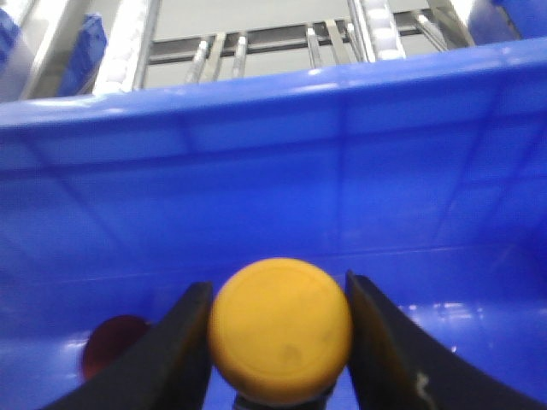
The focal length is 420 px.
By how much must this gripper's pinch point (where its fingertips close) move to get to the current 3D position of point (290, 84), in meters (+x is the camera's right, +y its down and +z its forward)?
(0.005, -0.078, 0.059)

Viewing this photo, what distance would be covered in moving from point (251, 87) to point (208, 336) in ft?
0.357

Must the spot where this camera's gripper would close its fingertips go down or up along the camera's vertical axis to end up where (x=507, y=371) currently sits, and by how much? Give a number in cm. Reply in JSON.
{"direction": "down", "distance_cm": 7.2}

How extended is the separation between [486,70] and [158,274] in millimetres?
238

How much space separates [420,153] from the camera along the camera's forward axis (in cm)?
20.7

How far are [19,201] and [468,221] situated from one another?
25.9cm

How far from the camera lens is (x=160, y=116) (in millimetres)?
179

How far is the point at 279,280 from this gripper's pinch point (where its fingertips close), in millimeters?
11

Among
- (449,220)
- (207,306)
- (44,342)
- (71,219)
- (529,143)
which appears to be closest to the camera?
(207,306)

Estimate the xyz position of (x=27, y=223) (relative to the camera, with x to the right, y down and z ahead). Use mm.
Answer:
(-138, 16, 241)

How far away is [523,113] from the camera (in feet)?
0.621

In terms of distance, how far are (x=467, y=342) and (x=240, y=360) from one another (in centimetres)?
21.3

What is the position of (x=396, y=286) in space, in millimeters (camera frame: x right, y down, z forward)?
(84, 61, 283)

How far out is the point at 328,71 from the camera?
0.178 meters

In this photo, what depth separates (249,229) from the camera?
256 mm

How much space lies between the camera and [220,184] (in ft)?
0.718

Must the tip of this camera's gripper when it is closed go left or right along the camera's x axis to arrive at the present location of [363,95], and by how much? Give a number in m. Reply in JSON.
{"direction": "right", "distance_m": 0.036}

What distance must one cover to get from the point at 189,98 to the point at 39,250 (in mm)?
163

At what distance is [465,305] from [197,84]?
0.712 ft

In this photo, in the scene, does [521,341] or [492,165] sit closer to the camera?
[492,165]

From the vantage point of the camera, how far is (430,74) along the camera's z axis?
171 millimetres

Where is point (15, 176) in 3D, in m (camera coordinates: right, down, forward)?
(-0.124, -0.009, 0.207)

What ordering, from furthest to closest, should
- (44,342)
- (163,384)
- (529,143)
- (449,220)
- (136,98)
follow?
(44,342)
(449,220)
(529,143)
(136,98)
(163,384)

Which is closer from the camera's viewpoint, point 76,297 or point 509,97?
point 509,97

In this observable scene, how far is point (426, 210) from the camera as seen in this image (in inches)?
9.84

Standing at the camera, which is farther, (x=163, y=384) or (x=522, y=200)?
(x=522, y=200)

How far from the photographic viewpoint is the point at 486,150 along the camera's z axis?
208 millimetres
